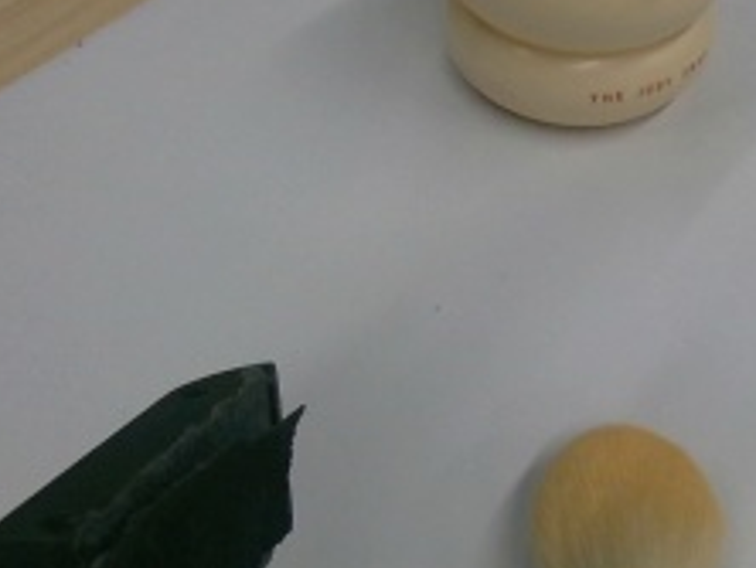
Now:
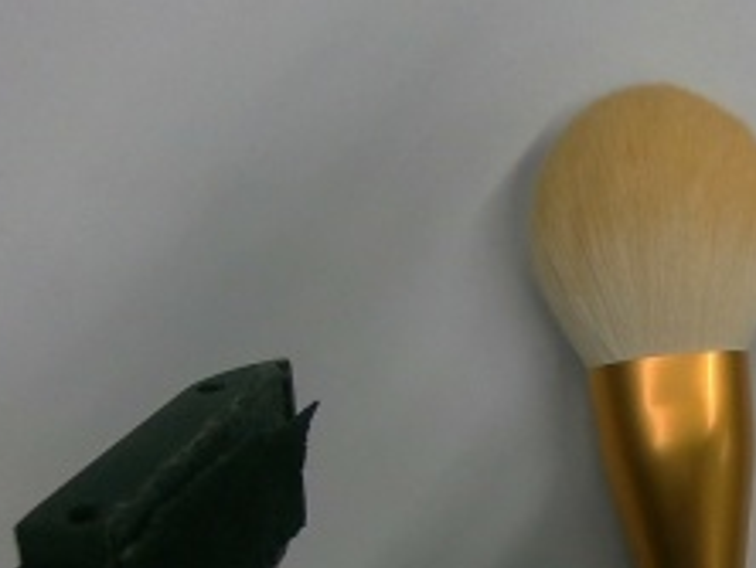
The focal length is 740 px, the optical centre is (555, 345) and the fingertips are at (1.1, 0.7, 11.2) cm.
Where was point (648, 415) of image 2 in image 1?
out of view
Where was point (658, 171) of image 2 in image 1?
[622, 487]
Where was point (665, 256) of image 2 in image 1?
[631, 552]
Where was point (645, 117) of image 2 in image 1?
[611, 446]
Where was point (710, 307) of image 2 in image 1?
out of view
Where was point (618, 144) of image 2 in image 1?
[591, 467]
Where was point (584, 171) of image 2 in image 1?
[567, 489]
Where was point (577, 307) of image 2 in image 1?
out of view
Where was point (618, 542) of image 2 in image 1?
out of view
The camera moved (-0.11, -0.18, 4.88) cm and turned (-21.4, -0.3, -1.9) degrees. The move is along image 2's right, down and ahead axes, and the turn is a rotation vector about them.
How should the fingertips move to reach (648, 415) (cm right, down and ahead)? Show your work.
Match in image 1: out of view, so can't triangulate
Estimated depth ~ 12.8 cm
Right of the camera = (x - centre x) * depth / focal length = (648 - 555) * 12.8 / 740 = 1.6 cm
Down from the camera = (y - centre y) * depth / focal length = (415 - 345) * 12.8 / 740 = 1.2 cm
From the fingertips = (right, down, depth) - fingertips = (1.6, 1.2, 12.8) - (1.1, 0.7, 11.2) = (0.5, 0.5, 1.6) cm
Is that point where the fingertips would close? maybe
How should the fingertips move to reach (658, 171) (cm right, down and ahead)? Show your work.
Match in image 1: (622, 487)
Lens distortion: small
Without the rotation = (622, 487) rotated by (21.4, 0.3, 1.9) degrees = (626, 210)
Disparity in y = 210 - 171 = 39 px
Pixels from centre = 210 - 345 = -135 px
Depth = (focal length * move down - pixels from centre * move ahead) / disparity = (740 * (-0.18) - (-135) * 4.88) / 39 = (-133.2 - (-658.8)) / 39 = 525.6 / 39 = 13.5 cm
Right of the camera = (x - centre x) * depth / focal length = (658 - 555) * 13.5 / 740 = 1.9 cm
Down from the camera = (y - centre y) * depth / focal length = (171 - 345) * 13.5 / 740 = -3.2 cm
From the fingertips = (right, down, depth) - fingertips = (1.9, -3.2, 13.5) - (1.1, 0.7, 11.2) = (0.8, -3.9, 2.3) cm
Is that point where the fingertips would close? no
